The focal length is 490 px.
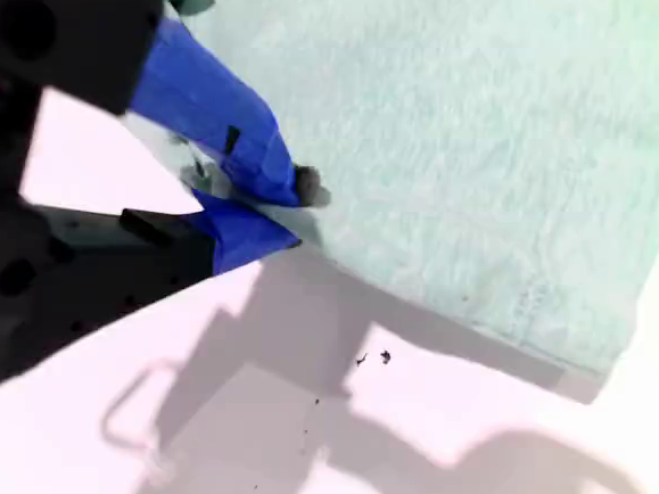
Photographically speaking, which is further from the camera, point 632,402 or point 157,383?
point 157,383

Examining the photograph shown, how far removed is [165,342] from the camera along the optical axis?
16.6 centimetres

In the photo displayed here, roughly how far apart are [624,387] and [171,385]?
12.7 cm

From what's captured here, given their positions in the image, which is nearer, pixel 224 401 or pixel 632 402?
pixel 632 402

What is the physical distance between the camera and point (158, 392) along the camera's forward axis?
0.533 feet

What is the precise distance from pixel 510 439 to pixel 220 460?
82 millimetres

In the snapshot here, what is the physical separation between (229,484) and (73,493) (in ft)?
0.209

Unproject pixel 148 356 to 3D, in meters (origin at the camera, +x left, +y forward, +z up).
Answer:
(0.060, 0.167, -0.040)

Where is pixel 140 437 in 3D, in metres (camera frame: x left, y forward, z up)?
(0.060, 0.162, -0.067)

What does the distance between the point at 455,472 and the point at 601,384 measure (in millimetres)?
40

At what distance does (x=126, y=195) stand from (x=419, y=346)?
0.407ft

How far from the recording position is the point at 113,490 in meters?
0.163

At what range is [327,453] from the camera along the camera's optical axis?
0.132m

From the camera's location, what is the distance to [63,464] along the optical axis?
175mm

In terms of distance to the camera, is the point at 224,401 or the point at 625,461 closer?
the point at 625,461

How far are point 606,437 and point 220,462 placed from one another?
102 mm

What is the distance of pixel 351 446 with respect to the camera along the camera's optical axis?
0.130 metres

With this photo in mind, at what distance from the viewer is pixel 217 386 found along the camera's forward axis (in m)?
0.153

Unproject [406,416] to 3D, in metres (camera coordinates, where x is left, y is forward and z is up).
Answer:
(-0.020, 0.125, -0.047)

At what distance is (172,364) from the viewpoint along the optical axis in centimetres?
16.2

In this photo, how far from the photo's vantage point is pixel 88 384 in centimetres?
17.6
